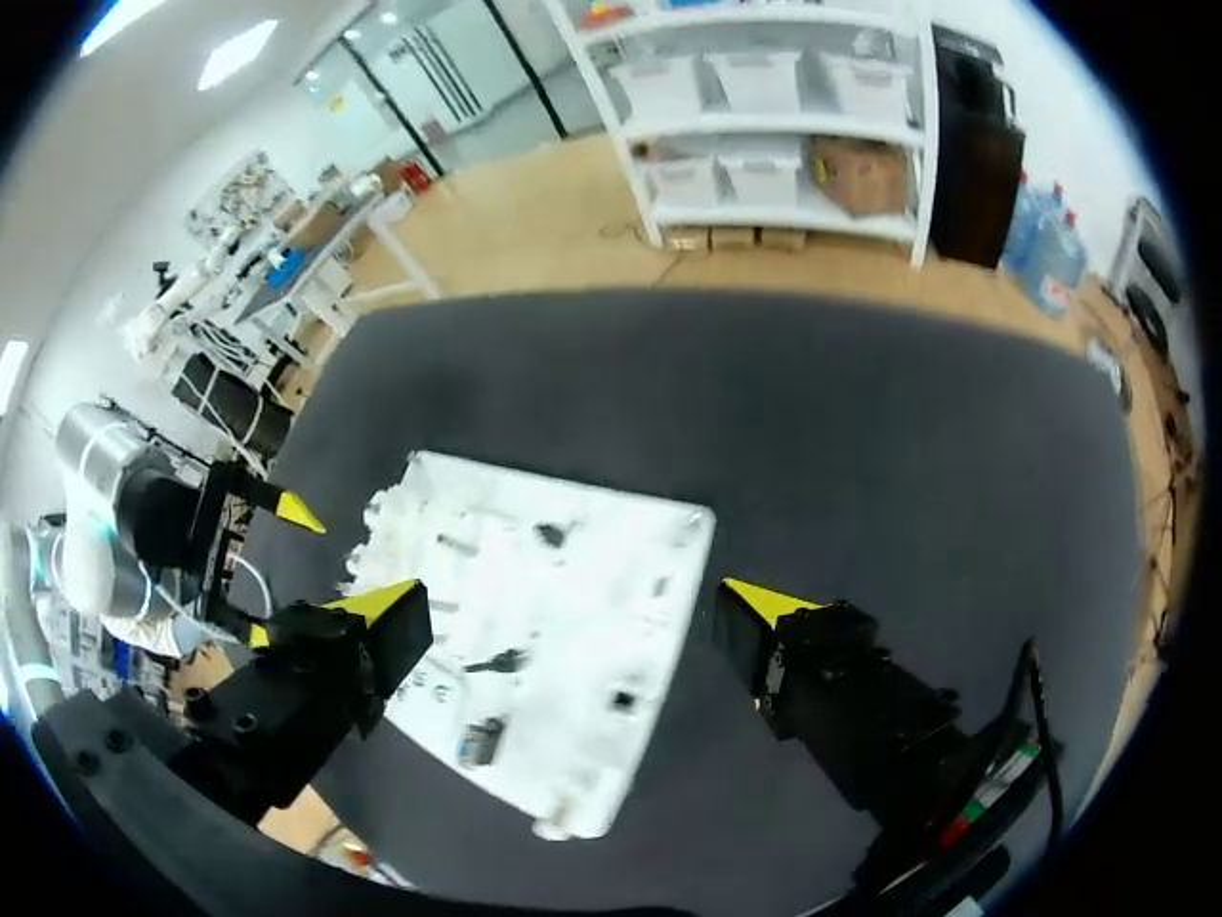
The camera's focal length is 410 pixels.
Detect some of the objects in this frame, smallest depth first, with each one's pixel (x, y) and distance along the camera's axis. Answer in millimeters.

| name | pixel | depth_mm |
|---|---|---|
| white board | [562, 612] | 262 |
| brown cardboard box | [863, 178] | 860 |
| white storage bin | [760, 170] | 1051 |
| white storage bin | [684, 180] | 1207 |
| brown cardboard box | [323, 220] | 1214 |
| brown cardboard box | [770, 237] | 1234 |
| brown cardboard box | [720, 237] | 1336 |
| brown cardboard box | [674, 237] | 1430 |
| brown cardboard box | [293, 211] | 1775 |
| brown cardboard box | [388, 170] | 2570 |
| brown cardboard box | [361, 237] | 2790 |
| red object | [417, 178] | 2800 |

